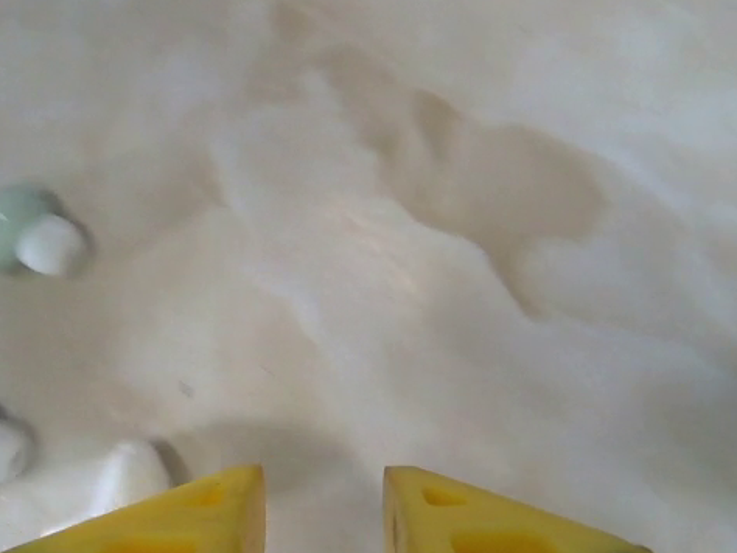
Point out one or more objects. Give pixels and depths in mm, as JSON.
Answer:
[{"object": "table", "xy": [445, 120], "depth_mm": 114}, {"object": "mint earbud", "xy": [6, 229], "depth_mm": 117}]

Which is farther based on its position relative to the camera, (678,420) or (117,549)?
(678,420)

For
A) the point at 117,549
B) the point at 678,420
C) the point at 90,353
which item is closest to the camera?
the point at 117,549

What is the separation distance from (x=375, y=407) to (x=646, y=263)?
0.172ft

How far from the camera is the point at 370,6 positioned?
4.67 inches

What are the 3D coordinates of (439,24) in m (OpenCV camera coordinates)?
(0.013, -0.048, 0.116)

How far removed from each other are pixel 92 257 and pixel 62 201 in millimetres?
15

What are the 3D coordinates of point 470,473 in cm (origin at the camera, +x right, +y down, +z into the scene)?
(1.8, 3.4, 10.8)

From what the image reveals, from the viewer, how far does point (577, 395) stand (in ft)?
0.35

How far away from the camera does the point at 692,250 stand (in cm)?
10.4

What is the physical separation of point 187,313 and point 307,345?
0.03 m

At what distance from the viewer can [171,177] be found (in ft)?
0.41

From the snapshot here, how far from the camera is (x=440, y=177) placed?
0.372ft

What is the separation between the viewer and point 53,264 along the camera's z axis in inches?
4.75

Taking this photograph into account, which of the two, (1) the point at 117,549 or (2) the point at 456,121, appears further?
(2) the point at 456,121

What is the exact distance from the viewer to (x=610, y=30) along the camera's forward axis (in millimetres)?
110

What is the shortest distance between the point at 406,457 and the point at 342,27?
0.272 ft

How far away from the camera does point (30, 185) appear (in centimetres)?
13.1
